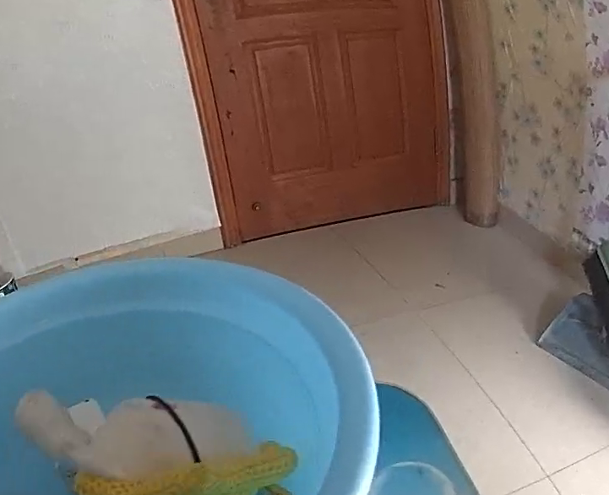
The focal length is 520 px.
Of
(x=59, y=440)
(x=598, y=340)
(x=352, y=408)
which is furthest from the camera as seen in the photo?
(x=598, y=340)

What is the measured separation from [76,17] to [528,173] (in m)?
1.444

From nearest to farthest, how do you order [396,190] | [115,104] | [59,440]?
1. [59,440]
2. [115,104]
3. [396,190]

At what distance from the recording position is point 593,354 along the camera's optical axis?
3.747 ft

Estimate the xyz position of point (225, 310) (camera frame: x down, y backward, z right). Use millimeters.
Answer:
(34, -273, -42)

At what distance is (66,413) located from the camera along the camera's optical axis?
224mm

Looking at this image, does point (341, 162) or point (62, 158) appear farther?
point (341, 162)

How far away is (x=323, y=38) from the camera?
1.576 meters

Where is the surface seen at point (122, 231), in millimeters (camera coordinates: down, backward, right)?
(-62, -1610, -579)

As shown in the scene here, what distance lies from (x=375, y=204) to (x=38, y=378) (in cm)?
167.5

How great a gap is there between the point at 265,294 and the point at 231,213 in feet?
4.841

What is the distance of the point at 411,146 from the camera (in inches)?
72.16

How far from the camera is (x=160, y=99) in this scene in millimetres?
1487

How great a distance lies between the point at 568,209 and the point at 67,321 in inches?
60.86

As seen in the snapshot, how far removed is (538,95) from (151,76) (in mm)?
1167

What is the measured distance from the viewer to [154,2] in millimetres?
1364

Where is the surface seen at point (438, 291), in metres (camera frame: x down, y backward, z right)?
(0.107, -1.450, 0.385)

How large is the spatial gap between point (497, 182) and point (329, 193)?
60.6 cm

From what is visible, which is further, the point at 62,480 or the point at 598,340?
the point at 598,340

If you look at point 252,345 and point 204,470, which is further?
point 252,345

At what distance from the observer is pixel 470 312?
135.5cm

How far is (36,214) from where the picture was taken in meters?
1.477

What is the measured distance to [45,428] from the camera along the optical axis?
0.213m
